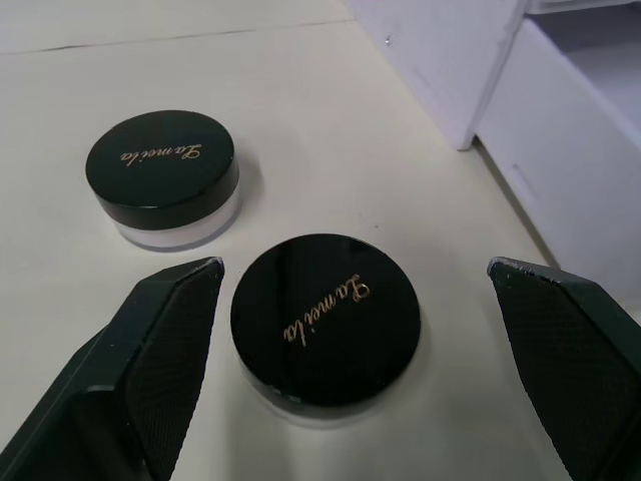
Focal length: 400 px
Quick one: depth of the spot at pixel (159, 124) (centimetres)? It's about 15.3 cm away.
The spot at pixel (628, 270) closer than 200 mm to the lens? Yes.
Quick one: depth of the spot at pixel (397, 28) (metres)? 0.219 m or so.
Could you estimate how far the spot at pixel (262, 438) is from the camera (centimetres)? Depth: 11.3 cm.
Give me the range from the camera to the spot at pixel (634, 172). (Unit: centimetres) Estimated at 11.0 cm.
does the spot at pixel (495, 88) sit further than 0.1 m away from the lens Yes.
